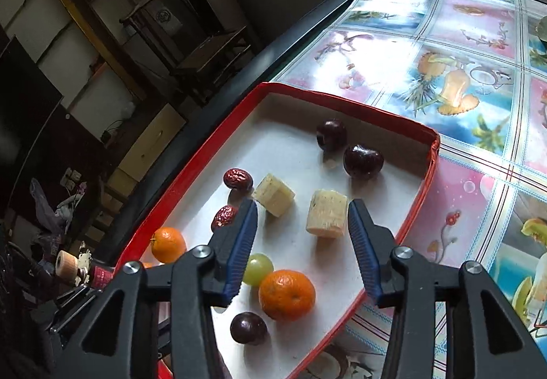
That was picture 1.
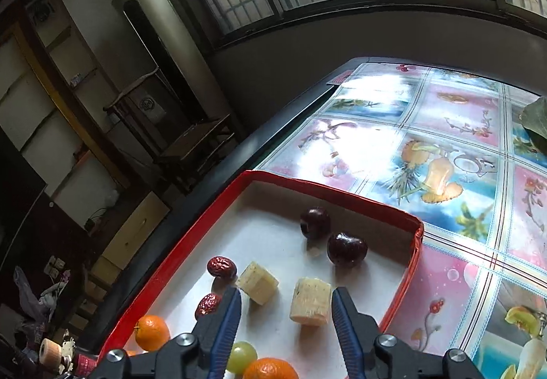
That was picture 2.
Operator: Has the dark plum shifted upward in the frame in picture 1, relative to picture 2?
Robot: yes
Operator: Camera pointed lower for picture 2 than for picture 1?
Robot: no
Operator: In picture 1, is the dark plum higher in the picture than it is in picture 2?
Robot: yes
